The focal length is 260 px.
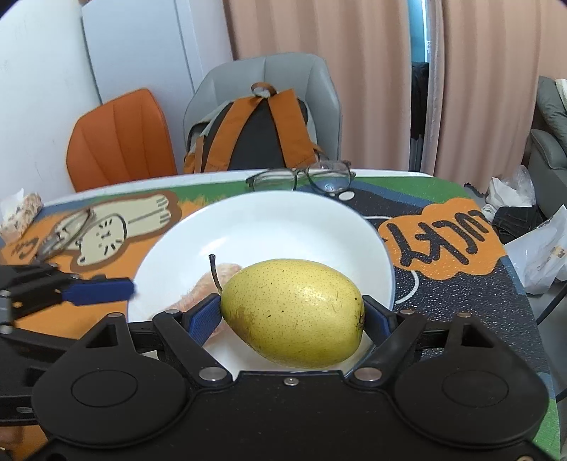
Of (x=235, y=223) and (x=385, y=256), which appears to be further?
(x=235, y=223)

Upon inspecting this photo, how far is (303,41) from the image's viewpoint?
3.474 feet

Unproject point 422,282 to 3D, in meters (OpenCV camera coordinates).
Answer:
(0.115, 0.042, 0.207)

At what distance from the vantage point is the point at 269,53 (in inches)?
43.73

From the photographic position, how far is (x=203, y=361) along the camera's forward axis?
0.061 meters

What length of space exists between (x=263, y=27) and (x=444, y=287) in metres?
1.376

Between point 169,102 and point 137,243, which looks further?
point 169,102

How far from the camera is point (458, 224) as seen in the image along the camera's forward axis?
25.5 cm

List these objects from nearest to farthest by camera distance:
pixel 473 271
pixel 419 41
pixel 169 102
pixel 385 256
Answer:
pixel 385 256
pixel 473 271
pixel 169 102
pixel 419 41

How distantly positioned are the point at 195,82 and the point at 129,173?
0.450 m

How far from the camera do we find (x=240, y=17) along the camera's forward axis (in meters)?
0.974

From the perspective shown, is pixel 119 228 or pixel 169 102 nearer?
pixel 119 228

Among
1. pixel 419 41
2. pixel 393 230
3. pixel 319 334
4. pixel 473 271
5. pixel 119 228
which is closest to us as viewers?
pixel 319 334

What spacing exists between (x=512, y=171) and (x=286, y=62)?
64.09 inches

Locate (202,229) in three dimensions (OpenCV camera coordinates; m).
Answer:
(-0.087, -0.004, 0.249)

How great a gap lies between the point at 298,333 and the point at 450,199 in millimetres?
287

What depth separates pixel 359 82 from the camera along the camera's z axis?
1.151 meters

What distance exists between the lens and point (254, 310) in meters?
0.107

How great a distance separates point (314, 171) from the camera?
337 millimetres

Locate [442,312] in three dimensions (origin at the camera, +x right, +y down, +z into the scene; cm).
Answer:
(12.3, 6.3, 18.2)

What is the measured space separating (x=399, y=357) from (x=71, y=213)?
0.590 meters

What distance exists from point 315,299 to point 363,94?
1.359 meters

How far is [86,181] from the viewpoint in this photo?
2.674 ft
